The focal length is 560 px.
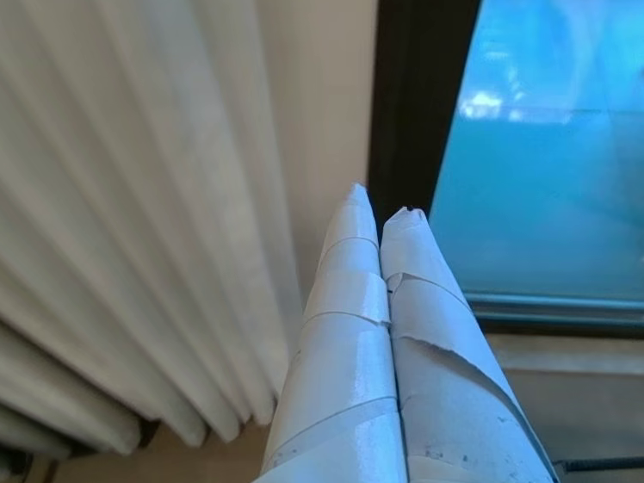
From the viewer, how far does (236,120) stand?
540 millimetres

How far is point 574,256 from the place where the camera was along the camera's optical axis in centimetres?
121.2

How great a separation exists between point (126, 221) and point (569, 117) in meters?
0.67

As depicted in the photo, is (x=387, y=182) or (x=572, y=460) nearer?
(x=387, y=182)

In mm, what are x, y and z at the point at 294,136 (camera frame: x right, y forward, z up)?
(-32, 660, 120)

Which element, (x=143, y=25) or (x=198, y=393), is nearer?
(x=143, y=25)

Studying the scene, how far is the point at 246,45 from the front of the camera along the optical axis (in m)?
0.48

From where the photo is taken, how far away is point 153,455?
1.27 m

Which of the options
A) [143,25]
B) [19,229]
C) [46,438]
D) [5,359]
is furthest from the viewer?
[46,438]

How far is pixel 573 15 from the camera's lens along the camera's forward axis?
0.70 metres

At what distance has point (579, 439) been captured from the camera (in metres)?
1.26

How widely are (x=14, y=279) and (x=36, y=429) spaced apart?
22.69 inches

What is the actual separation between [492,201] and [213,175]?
0.68 metres

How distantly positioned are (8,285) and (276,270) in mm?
319

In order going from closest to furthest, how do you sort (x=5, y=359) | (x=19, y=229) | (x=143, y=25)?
(x=143, y=25) → (x=19, y=229) → (x=5, y=359)

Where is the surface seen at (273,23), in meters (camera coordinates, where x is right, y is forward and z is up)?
(-0.045, 0.527, 0.199)

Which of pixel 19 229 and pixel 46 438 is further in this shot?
pixel 46 438

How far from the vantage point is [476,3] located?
0.61 metres

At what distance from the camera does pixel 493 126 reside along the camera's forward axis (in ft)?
2.87

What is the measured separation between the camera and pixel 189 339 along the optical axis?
0.81 metres

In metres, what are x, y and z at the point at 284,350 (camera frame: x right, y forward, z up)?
(-0.062, 0.923, -0.183)

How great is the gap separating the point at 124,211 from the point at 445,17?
40.2 centimetres

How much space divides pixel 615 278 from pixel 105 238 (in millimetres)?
1153
